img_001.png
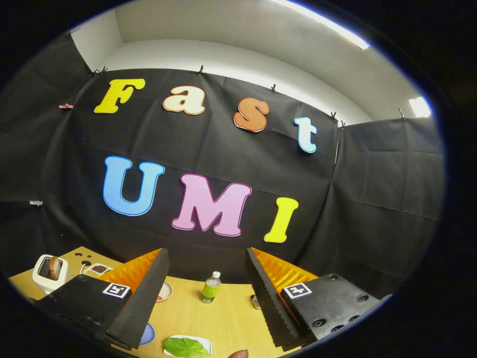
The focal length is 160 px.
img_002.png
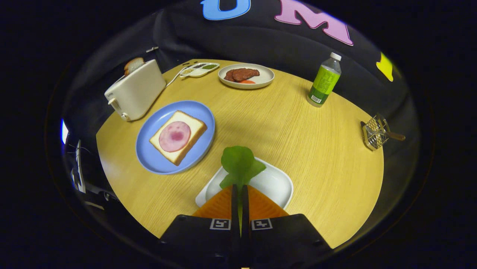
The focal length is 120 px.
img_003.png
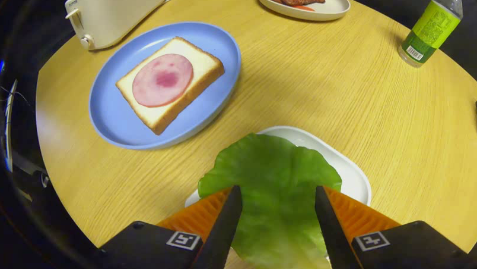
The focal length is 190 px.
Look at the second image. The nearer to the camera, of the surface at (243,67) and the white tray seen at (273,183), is the white tray seen at (273,183).
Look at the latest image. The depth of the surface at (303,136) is nineteen centimetres.
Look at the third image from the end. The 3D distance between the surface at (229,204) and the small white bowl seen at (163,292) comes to fifty-eight centimetres.
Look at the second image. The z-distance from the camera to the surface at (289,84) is thirty-nine centimetres.
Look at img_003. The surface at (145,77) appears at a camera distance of twenty-one centimetres.
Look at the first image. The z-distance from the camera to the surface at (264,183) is eighty-five centimetres.
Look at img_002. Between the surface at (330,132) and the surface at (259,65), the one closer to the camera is the surface at (330,132).
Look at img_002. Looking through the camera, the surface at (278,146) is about twenty-five centimetres away.
